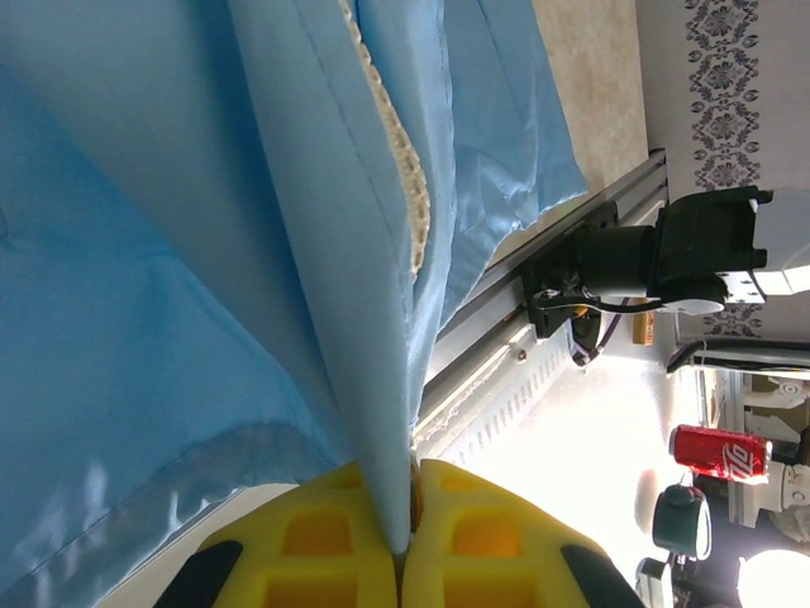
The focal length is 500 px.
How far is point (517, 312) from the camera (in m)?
0.40
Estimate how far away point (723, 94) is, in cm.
59.4
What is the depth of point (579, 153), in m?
0.47
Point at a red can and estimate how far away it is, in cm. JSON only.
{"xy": [719, 450], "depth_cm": 68.9}
